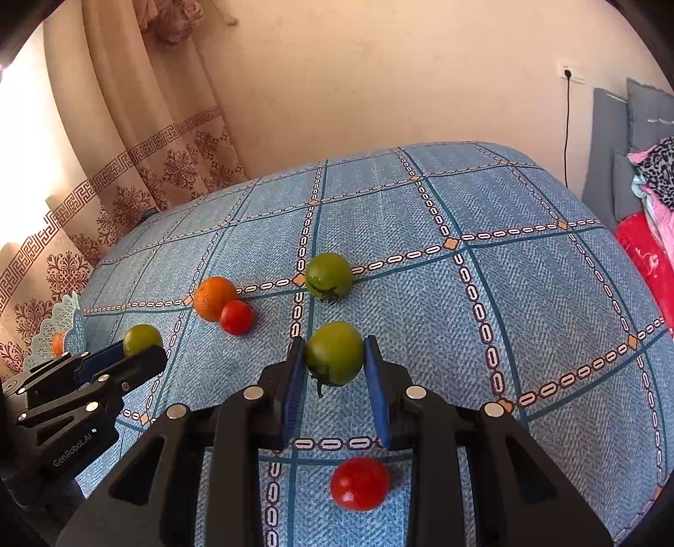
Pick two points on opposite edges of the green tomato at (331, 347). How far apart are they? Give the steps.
Physical size ≈ 2.8 cm
Edges: (323, 325), (346, 383)
Size in the image = √((346 − 323)² + (383 − 325)²) = 62 px
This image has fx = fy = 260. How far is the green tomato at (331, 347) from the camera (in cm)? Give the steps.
Distance = focal length × physical size ÷ size in the image = 260 × 2.8 ÷ 62 = 11.7 cm
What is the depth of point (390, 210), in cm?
24.5
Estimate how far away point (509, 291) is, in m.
0.147
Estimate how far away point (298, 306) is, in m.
0.197
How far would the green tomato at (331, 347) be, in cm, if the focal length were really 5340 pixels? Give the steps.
Distance = focal length × physical size ÷ size in the image = 5340 × 2.8 ÷ 62 = 241.2 cm
